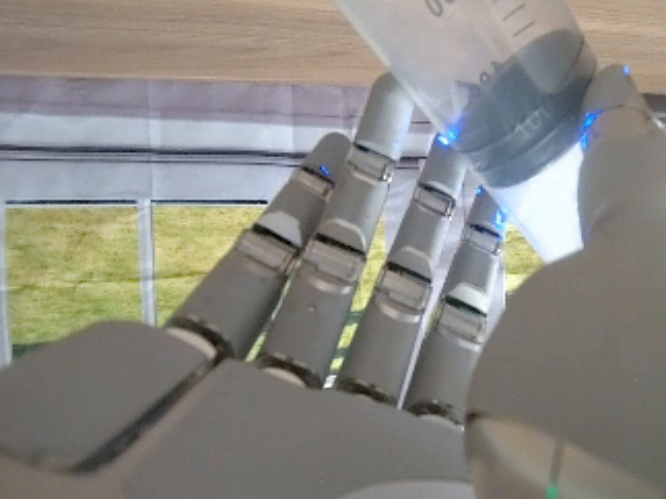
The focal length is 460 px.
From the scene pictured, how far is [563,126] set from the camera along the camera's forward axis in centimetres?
10.9

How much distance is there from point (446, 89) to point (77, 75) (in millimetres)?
522

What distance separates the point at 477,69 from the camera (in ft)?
0.35

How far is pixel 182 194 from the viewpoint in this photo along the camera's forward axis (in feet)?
1.80

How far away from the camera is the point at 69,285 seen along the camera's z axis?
54.4cm

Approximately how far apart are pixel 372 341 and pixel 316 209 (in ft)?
0.12

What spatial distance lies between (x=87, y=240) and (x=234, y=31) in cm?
25.9

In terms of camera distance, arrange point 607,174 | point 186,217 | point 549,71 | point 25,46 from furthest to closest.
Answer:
point 186,217 → point 25,46 → point 549,71 → point 607,174

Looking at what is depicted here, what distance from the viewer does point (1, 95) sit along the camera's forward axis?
1.813ft

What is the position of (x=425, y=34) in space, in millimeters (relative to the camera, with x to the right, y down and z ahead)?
(22, -46, 108)

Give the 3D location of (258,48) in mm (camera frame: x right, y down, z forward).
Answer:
(-63, -173, 468)

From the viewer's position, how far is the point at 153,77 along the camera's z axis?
1.787ft

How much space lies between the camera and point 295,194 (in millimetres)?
130

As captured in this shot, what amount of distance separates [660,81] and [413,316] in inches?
24.34

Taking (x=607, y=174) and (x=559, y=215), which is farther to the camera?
(x=559, y=215)

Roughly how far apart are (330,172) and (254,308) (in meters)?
0.04

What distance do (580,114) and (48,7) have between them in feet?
1.39

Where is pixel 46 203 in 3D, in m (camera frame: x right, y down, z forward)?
(-0.282, -0.041, 0.549)

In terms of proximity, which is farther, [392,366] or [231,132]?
[231,132]

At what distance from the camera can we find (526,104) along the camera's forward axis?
0.355 feet

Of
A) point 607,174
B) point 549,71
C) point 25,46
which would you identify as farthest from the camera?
point 25,46

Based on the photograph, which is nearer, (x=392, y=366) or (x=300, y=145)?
(x=392, y=366)

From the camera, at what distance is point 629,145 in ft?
0.25
